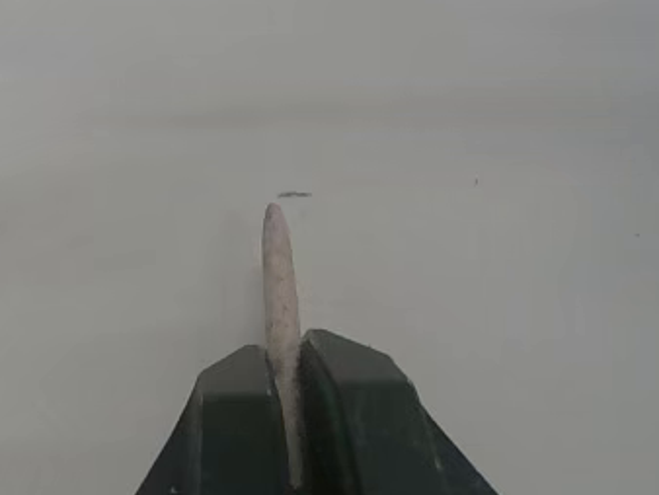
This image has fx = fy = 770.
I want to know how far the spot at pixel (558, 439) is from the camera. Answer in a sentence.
The range from the camera to the spot at pixel (558, 439) is 117 mm.
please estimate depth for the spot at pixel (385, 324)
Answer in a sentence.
The camera depth at the spot at pixel (385, 324) is 128 mm.
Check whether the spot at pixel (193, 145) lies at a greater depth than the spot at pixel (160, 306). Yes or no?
Yes
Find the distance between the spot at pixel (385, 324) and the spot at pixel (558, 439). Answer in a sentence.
Measured point to point, the spot at pixel (385, 324) and the spot at pixel (558, 439) are 31 mm apart.
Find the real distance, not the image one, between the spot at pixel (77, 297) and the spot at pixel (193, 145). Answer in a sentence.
The segment joining the spot at pixel (77, 297) and the spot at pixel (193, 145) has a length of 43 mm.
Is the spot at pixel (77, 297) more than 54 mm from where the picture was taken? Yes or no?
Yes
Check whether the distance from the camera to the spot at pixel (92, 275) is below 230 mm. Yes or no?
Yes
